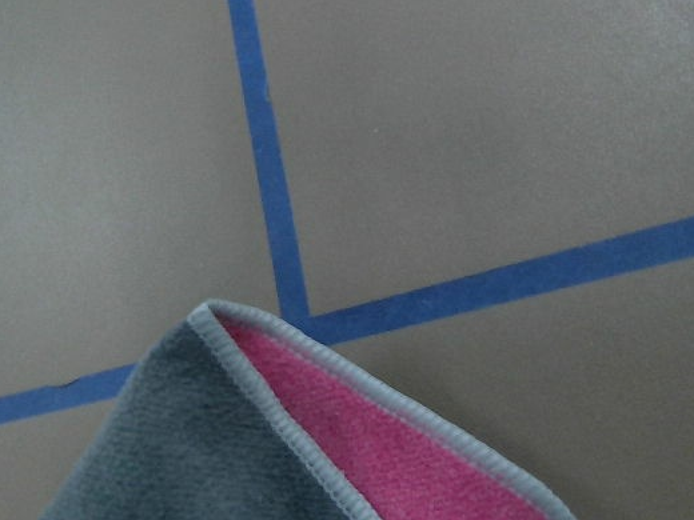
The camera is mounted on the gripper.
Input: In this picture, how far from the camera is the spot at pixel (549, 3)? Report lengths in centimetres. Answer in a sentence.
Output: The spot at pixel (549, 3) is at a depth of 18.2 cm.
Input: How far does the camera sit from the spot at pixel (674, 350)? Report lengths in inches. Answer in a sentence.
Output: The estimated depth of the spot at pixel (674, 350) from the camera is 6.0 in.
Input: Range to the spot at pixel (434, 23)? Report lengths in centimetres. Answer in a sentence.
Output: The camera is separated from the spot at pixel (434, 23) by 19.6 cm.
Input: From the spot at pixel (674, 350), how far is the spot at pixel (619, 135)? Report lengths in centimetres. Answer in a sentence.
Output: As the crow flies, the spot at pixel (674, 350) to the spot at pixel (619, 135) is 5.9 cm.
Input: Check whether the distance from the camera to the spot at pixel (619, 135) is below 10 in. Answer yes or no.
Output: yes
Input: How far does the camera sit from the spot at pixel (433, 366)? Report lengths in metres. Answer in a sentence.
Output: Along the camera's viewing axis, the spot at pixel (433, 366) is 0.175 m out.
